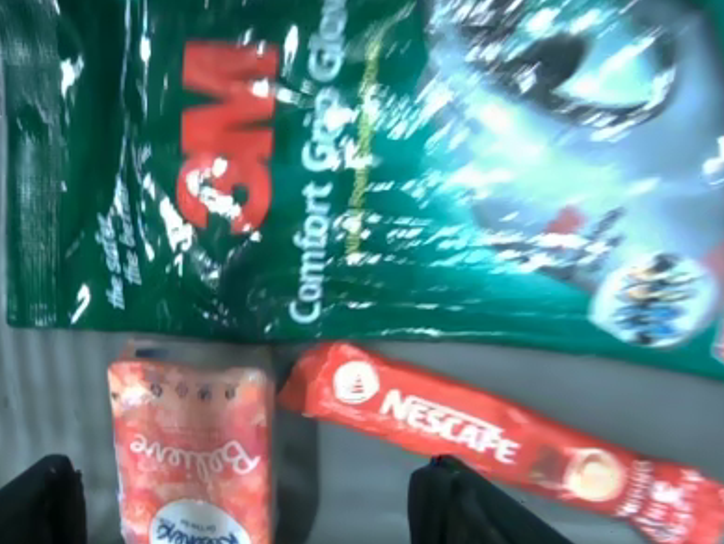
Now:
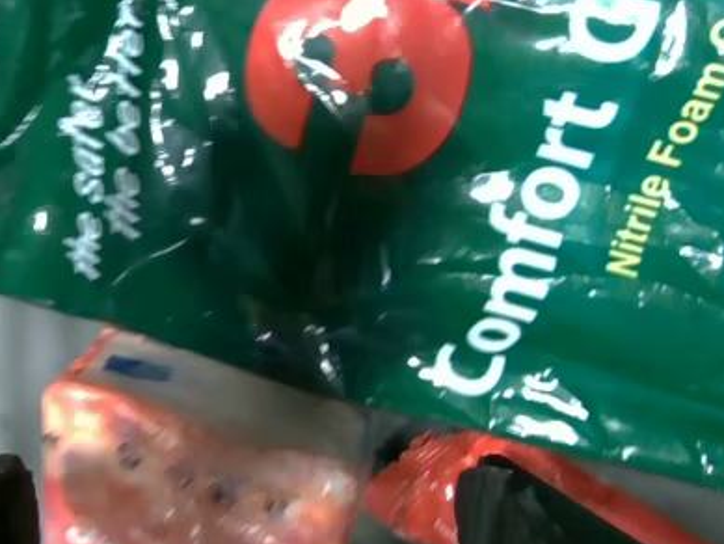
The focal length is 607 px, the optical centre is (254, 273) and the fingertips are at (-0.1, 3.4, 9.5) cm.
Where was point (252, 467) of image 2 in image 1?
[216, 377]
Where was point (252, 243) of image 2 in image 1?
[195, 275]
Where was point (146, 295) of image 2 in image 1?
[150, 311]
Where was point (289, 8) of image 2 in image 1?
[190, 171]
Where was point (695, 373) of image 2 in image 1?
[400, 290]
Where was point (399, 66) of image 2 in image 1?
[241, 186]
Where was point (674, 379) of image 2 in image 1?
[393, 295]
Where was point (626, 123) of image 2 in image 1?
[336, 191]
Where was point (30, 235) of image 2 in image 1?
[88, 294]
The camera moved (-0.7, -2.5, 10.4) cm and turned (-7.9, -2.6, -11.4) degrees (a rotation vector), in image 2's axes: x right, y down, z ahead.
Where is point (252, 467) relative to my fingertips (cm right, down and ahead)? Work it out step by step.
Same point in image 1: (216, 377)
Lens distortion: small
Without the rotation = (216, 377) rotated by (7.9, 2.6, 11.4) degrees = (233, 286)
Parallax in y = 286 - 467 = -181 px
Pixels from centre = 286 - 273 = 13 px
Depth = (focal length * move down - pixels from centre * move ahead) / parallax = (607 * (-2.5) - 13 * 10.4) / (-181) = (-1517.5 - 135.2) / (-181) = -1652.7 / (-181) = 9.1 cm
Right of the camera = (x - centre x) * depth / focal length = (252 - 254) * 9.1 / 607 = 0.0 cm
Down from the camera = (y - centre y) * depth / focal length = (467 - 273) * 9.1 / 607 = 2.9 cm
From the fingertips = (right, down, depth) - fingertips = (0.0, 2.9, 9.1) - (-0.1, 3.4, 9.5) = (0.1, -0.5, -0.4) cm
Would closing now pinch that exact spot? yes
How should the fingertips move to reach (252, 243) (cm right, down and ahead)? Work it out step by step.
Same point in image 1: (195, 275)
Lens distortion: small
Without the rotation = (195, 275) rotated by (7.9, 2.6, 11.4) degrees = (231, 182)
Parallax in y = 182 - 243 = -61 px
Pixels from centre = 182 - 273 = -91 px
Depth = (focal length * move down - pixels from centre * move ahead) / parallax = (607 * (-2.5) - (-91) * 10.4) / (-61) = (-1517.5 - (-946.4)) / (-61) = -571.1 / (-61) = 9.4 cm
Right of the camera = (x - centre x) * depth / focal length = (252 - 254) * 9.4 / 607 = 0.0 cm
Down from the camera = (y - centre y) * depth / focal length = (243 - 273) * 9.4 / 607 = -0.5 cm
From the fingertips = (right, down, depth) - fingertips = (0.0, -0.5, 9.4) - (-0.1, 3.4, 9.5) = (0.1, -3.9, -0.1) cm
Would closing now pinch that exact spot? no
